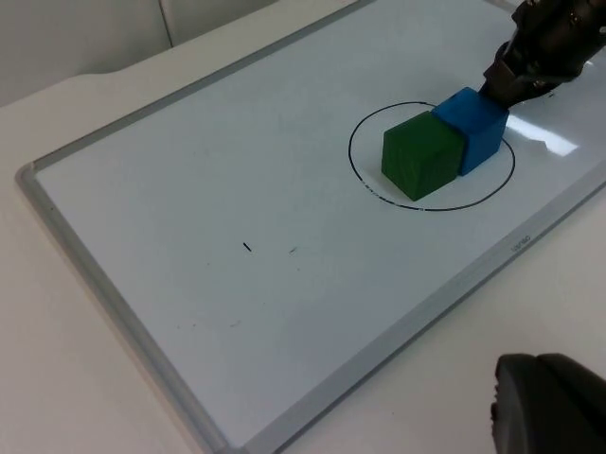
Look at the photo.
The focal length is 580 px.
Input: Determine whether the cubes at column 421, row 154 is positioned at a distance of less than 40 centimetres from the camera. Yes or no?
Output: no
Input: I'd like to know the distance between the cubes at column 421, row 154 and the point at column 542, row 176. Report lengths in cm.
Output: Estimated: 12.7 centimetres.
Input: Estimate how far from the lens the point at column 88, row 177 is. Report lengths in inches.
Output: 22.7 inches from the camera.
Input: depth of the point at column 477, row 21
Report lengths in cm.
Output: Somewhere near 71.3 centimetres.
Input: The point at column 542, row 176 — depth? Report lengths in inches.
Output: Around 21.1 inches.
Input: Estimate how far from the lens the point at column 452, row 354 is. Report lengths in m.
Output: 0.426 metres.
